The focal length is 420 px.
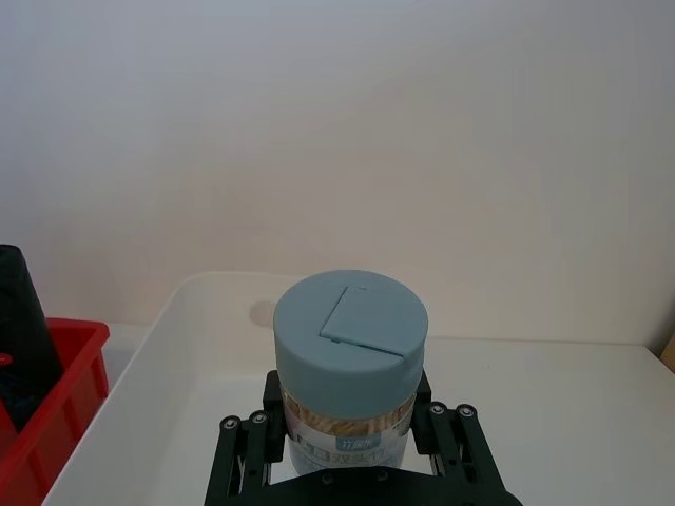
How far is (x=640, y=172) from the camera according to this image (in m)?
0.419

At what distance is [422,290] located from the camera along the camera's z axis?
47.8 cm

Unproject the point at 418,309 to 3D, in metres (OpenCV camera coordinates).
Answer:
(0.024, 0.016, 0.121)

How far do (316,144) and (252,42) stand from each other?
10.3 cm

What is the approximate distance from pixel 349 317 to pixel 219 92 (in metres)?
0.323

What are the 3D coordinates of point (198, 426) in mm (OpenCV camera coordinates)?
(-118, 149, 356)

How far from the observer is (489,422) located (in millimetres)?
396

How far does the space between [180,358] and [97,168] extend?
0.206 meters

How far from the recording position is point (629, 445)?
38.7 centimetres

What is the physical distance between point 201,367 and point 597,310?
1.502 feet

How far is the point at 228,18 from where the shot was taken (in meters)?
0.347

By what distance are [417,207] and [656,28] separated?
25.5 centimetres

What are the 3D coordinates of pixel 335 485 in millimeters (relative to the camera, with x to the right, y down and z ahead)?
(0, 59, 105)

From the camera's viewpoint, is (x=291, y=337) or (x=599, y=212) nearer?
(x=291, y=337)

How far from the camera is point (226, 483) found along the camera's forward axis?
114 millimetres

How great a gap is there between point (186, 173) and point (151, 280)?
13.6 cm

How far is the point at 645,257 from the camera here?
1.528 ft

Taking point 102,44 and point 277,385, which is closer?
point 277,385

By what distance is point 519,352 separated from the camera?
1.612 feet

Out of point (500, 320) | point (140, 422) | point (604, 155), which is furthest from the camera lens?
point (500, 320)

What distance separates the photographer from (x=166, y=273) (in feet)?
1.506

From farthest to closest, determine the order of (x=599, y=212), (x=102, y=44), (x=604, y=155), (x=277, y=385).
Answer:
(x=599, y=212) → (x=604, y=155) → (x=102, y=44) → (x=277, y=385)

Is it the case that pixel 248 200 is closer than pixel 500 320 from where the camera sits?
Yes
